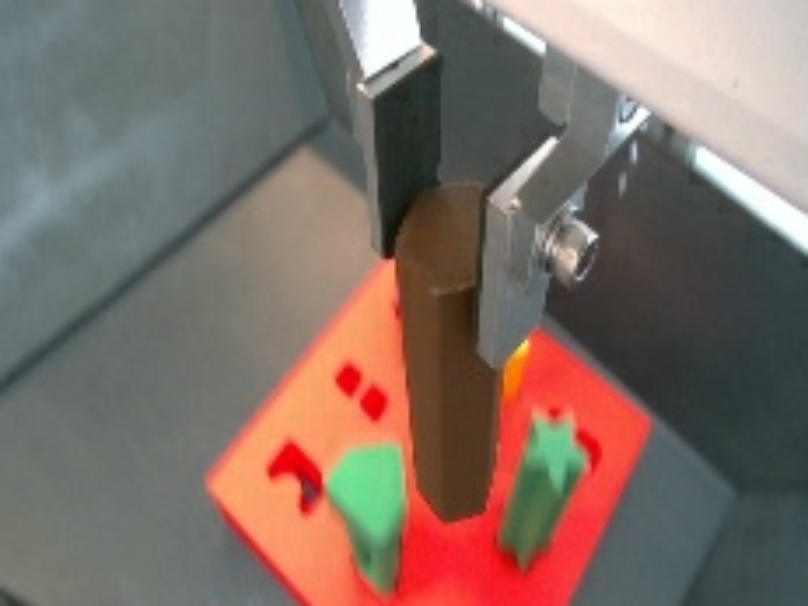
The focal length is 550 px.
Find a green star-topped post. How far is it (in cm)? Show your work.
Location: (550, 467)
Edges: (516, 484), (566, 499)
Size in the image = sqrt((566 - 516)^2 + (499 - 484)^2) = 52 px
True size ≈ 2.7 cm
Depth = focal length * true size / size in the image = 550 * 2.7 / 52 = 28.6 cm
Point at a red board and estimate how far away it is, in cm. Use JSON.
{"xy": [348, 390], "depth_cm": 43.0}
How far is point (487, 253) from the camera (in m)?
0.12
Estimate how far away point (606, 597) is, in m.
0.41
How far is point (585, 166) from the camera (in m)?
0.10
